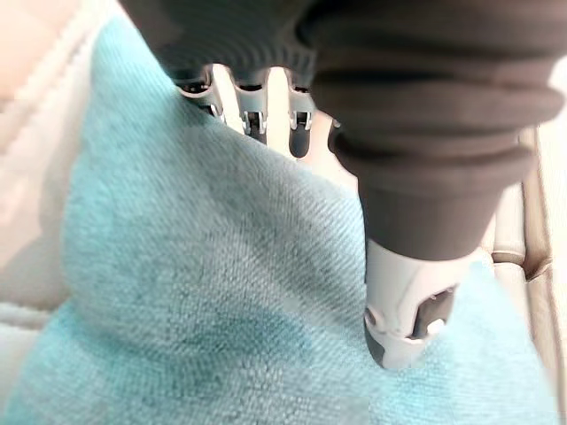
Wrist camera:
1. So how far away from us is the surface at <210, 396> in this picture, in centimetres? A rough figure will do. Leave out the unit.
10
2. What distance is the spot at <196, 292> from the camera at, in centimetres? A rough figure will do. Leave out the unit.
11
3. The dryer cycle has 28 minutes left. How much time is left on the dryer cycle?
28 minutes
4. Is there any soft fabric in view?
Yes, there is.
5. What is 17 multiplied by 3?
51
6. The surface at <107, 336> or the surface at <113, 65>: which one is nearer the camera?
surface at <107, 336>
7. Please estimate how far the surface at <193, 270> lies from the spot at <196, 292>. (Unit: centimetres) A rough figure will do. Leave out the unit.
1
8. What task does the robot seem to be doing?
Handling a cloth
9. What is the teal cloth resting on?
The teal cloth is on a pale, padded-looking surface.
